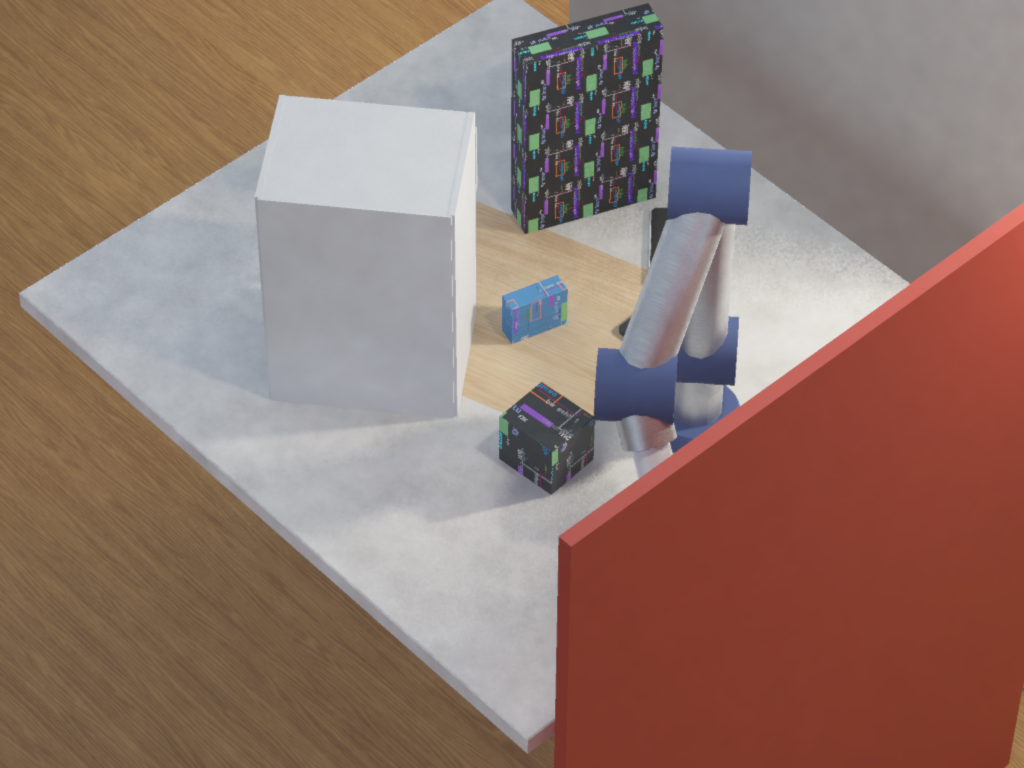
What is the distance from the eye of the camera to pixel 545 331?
469.2 cm

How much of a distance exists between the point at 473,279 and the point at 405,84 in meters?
0.477

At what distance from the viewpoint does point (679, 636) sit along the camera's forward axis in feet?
13.797

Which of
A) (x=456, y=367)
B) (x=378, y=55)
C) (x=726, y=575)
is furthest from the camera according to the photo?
(x=378, y=55)

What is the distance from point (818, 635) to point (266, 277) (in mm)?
816

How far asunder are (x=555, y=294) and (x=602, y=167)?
0.723 ft

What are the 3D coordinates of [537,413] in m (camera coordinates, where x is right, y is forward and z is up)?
(0.032, 4.489, -0.037)

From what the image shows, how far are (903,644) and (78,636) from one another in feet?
4.400

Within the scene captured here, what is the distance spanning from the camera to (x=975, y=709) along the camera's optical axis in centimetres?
500.3

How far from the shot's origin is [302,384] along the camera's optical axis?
458.1 cm

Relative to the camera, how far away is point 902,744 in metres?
4.887

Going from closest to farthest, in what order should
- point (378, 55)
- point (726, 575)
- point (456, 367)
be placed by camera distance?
point (726, 575)
point (456, 367)
point (378, 55)

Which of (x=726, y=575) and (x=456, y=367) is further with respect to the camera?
(x=456, y=367)

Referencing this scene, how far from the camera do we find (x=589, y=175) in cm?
477.3

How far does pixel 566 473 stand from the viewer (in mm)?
4507

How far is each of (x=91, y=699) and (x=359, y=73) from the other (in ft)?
4.538

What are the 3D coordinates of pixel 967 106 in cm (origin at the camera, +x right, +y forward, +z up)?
(59.1, 467.7, 36.0)

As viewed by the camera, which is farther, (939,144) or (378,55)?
(378,55)

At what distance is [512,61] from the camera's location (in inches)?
182.45

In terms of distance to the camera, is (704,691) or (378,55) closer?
(704,691)

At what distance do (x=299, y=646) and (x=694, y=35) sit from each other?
108.9cm

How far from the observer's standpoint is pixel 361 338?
450.2 cm

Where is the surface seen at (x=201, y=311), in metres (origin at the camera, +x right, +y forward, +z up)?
(-0.406, 4.715, 0.095)
